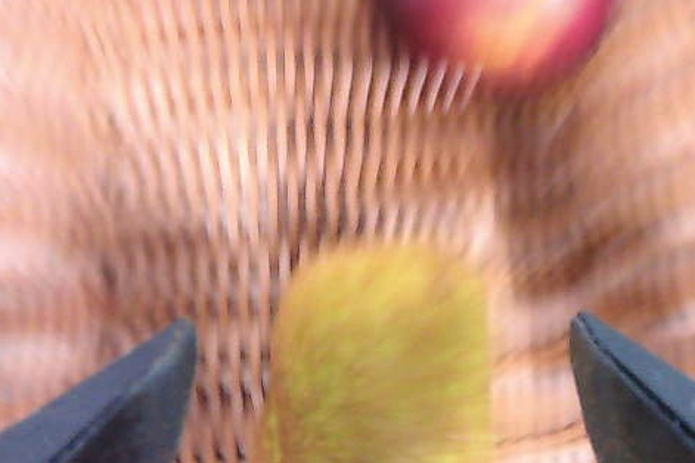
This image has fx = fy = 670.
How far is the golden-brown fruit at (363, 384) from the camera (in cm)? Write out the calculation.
Actual span ~ 4.7 cm
Edge pixels: (269, 384), (490, 384)
Span in pixels = 490 - 269 = 221 px
Depth = focal length * actual span / span in pixels = 670 * 4.7 / 221 = 14.2 cm
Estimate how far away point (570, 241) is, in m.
0.19
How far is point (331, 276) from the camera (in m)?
0.14
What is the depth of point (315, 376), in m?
0.14
